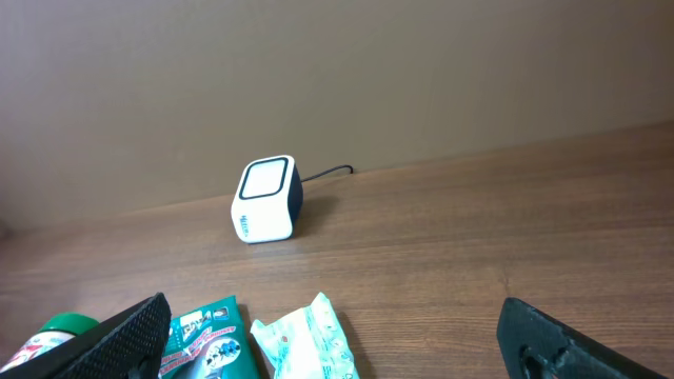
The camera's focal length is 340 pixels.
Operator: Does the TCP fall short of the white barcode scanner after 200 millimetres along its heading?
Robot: Yes
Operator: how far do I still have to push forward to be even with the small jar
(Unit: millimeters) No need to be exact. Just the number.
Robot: 177
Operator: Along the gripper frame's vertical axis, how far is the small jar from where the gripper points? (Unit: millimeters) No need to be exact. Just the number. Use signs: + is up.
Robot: -195
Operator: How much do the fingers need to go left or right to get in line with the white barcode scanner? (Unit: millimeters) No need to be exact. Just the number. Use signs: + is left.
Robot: 95
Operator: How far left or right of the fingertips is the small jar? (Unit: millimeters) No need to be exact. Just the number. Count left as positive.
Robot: 268
